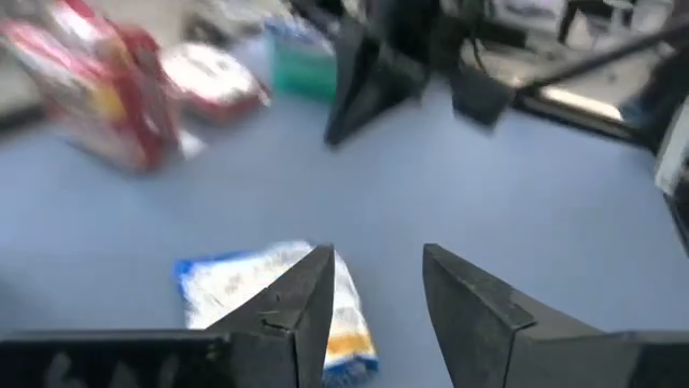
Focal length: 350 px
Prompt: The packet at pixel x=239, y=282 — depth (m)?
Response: About 0.250 metres

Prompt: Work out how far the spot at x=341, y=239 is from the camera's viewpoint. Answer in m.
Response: About 0.336 metres

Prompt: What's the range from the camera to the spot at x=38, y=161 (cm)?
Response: About 34.6 centimetres

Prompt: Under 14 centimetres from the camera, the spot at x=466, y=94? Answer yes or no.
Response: No

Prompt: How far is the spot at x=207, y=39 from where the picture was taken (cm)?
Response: About 59.2 centimetres

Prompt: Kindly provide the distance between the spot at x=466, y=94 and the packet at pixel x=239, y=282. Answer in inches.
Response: About 7.8 inches

